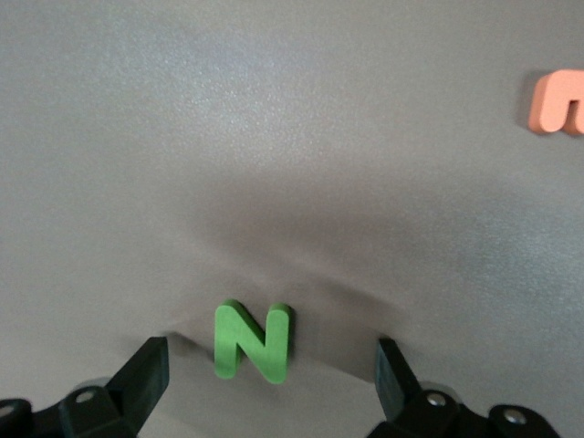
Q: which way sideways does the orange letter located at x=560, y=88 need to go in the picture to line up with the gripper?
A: left
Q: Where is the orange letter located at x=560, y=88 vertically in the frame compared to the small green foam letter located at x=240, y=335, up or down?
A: up
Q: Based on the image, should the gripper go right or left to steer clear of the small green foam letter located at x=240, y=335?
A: right
